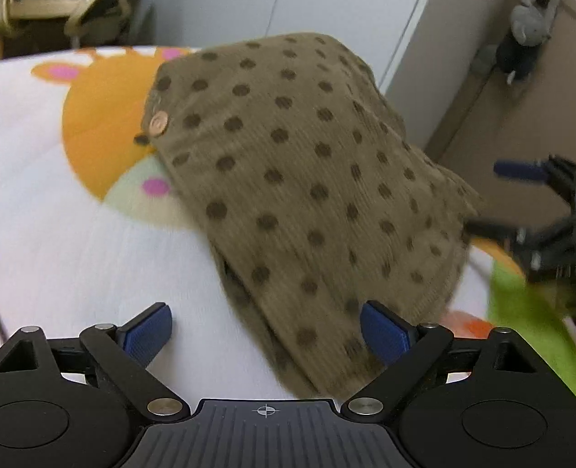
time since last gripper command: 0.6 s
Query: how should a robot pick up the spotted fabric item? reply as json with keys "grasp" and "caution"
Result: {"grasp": "pinch an edge or fold of the fabric and lift slowly", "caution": "avoid pulling on the button or catching the surface underneath"}
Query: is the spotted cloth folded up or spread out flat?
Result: folded up
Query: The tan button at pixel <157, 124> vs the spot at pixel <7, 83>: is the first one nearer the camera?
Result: Yes
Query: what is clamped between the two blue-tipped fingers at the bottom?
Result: nothing, they're open
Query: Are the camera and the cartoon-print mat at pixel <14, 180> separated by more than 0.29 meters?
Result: No
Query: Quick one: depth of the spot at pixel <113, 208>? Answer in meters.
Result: Roughly 0.19 meters
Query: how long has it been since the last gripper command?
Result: 0.6 seconds
